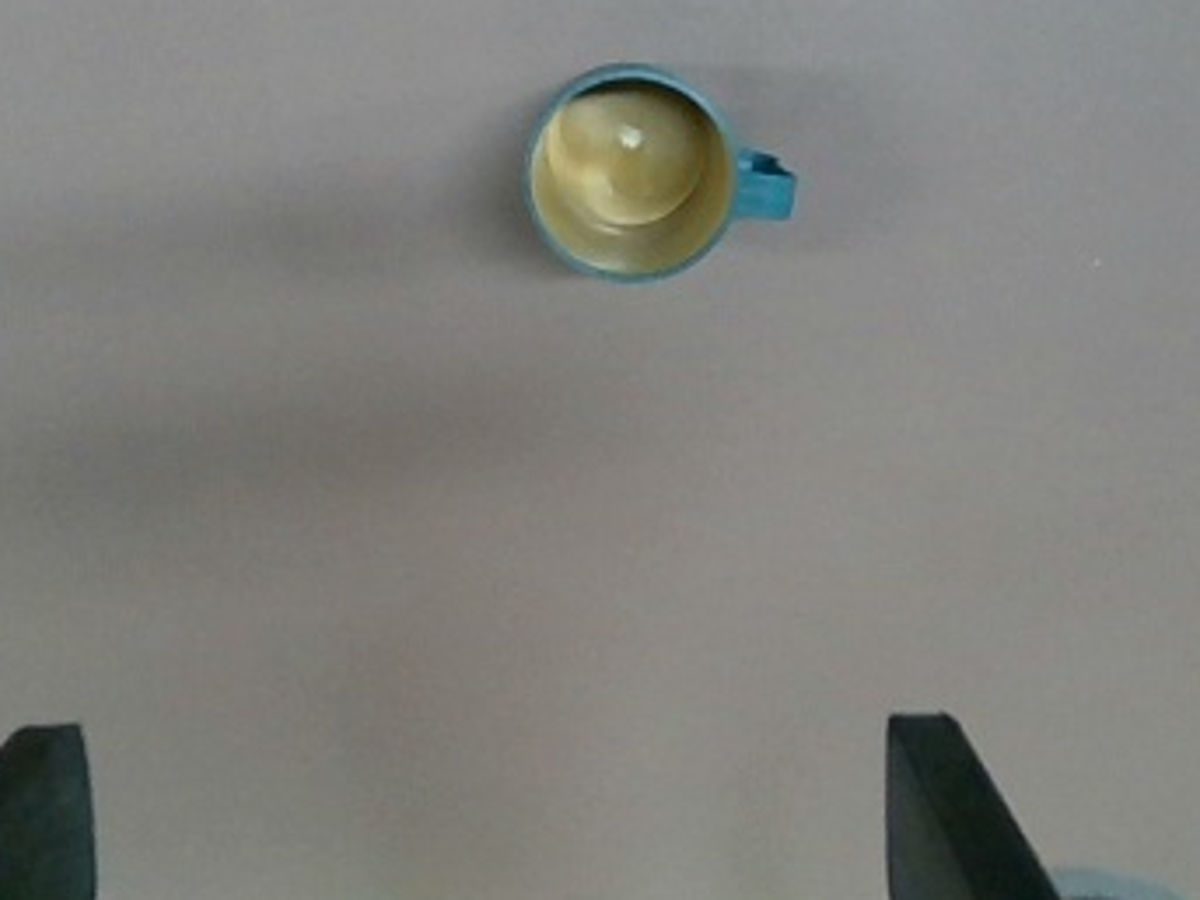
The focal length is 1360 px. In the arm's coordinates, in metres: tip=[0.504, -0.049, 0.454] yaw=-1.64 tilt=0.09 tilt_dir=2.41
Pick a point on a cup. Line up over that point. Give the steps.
Cup: at (638, 176)
Spot straight below the gripper: (599, 198)
Gap right in the picture ≈ 0.017 m
Gap up in the picture ≈ 0.010 m
Picture right, in the arm's axes = (cos(yaw), sin(yaw)) = (cos(-1.64), sin(-1.64)) = (-0.069, -0.998)
Picture up, in the arm's axes = (-sin(yaw), cos(yaw)) = (0.998, -0.069)
Move = gap right · picture right + gap up · picture up = 0.017 · (-0.069, -0.998) + 0.010 · (0.998, -0.069) = (0.009, -0.018) m
New position = tip + move = (0.504, -0.049) + (0.009, -0.018) = (0.513, -0.067) m
Distance to move = √(0.009² + (-0.018)²) = 0.02012 m
Already lined up (within 0.02 m)? 0.02012 ≥ 0.02, so no
